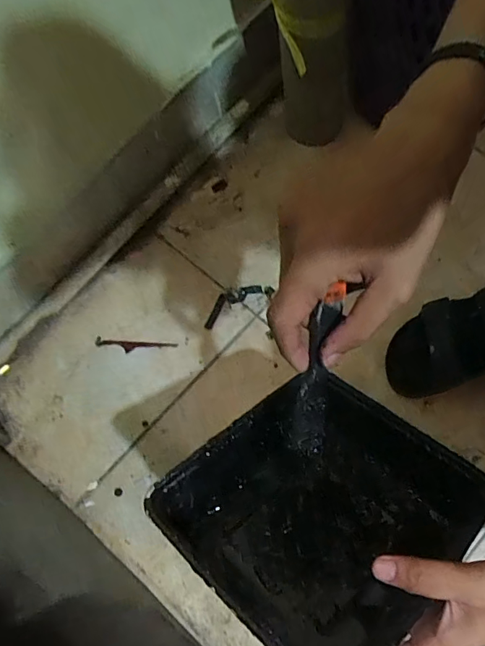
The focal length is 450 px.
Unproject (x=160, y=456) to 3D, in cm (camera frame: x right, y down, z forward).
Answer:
(-10.2, 17.5, 56.6)

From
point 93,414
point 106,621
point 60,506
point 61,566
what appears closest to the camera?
point 61,566

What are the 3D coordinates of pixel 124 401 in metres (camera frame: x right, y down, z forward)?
(-0.150, 0.109, 0.603)

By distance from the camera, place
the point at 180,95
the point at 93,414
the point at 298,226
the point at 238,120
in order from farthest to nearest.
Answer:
the point at 238,120 → the point at 180,95 → the point at 93,414 → the point at 298,226

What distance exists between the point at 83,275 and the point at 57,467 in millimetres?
258

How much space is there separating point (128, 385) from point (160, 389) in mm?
42

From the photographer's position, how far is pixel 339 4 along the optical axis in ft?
1.830

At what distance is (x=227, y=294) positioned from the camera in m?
0.635

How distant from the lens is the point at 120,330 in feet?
2.134

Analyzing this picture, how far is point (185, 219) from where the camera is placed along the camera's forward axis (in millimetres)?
705

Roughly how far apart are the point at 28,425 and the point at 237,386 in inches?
10.89

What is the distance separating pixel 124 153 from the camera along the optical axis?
66.3 cm

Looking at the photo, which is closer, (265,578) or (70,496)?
(265,578)

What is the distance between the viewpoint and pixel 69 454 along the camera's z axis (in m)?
0.587

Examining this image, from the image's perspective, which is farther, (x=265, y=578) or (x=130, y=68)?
(x=130, y=68)

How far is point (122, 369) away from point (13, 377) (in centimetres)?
15.0

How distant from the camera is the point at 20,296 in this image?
0.627 metres

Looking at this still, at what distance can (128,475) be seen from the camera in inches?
22.08

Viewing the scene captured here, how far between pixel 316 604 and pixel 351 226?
0.272 metres

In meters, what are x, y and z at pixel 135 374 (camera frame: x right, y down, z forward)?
(-0.137, 0.076, 0.617)

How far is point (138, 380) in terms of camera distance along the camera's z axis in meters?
0.613

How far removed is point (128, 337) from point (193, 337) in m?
0.089

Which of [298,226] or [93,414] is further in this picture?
[93,414]
